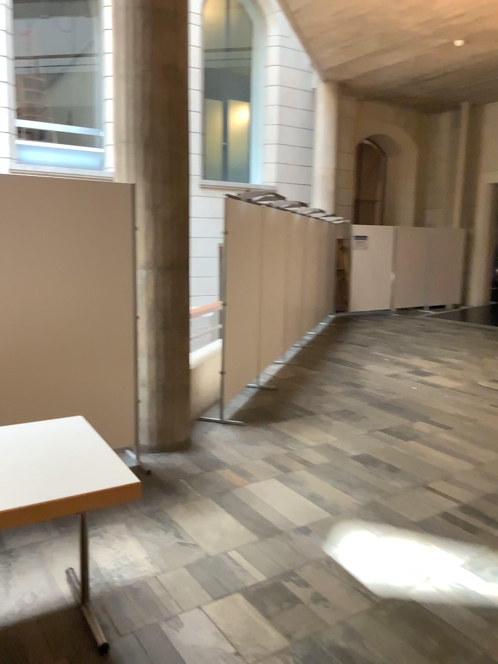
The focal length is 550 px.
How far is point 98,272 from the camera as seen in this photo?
3598mm

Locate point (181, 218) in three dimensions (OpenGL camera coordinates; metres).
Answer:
(-0.47, 0.76, -3.94)

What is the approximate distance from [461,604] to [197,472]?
187 centimetres

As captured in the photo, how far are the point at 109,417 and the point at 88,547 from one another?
1076 mm

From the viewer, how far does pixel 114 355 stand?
374 centimetres

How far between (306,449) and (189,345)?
1.21m

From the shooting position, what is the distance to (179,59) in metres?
3.78

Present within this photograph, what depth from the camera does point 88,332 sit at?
3611 millimetres

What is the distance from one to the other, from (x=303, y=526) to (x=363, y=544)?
349mm

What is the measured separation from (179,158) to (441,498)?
2843 mm

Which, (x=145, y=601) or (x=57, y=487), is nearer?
(x=57, y=487)

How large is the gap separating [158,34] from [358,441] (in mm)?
3323

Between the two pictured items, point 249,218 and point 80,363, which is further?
point 249,218

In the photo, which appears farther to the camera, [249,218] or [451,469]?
[249,218]

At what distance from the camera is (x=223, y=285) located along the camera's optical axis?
464 centimetres

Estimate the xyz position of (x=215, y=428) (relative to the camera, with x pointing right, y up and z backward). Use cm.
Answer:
(-28, -87, -466)

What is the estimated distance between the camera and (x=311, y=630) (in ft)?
7.38

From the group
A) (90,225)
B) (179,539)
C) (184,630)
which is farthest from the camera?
(90,225)

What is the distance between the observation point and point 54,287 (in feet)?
11.3

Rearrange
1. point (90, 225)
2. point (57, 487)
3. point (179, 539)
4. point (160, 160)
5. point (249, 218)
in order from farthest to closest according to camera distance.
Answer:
1. point (249, 218)
2. point (160, 160)
3. point (90, 225)
4. point (179, 539)
5. point (57, 487)

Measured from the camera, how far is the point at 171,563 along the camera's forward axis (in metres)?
2.70

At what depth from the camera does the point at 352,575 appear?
2619 mm

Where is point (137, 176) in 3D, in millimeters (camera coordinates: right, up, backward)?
(-760, 1020, -3797)
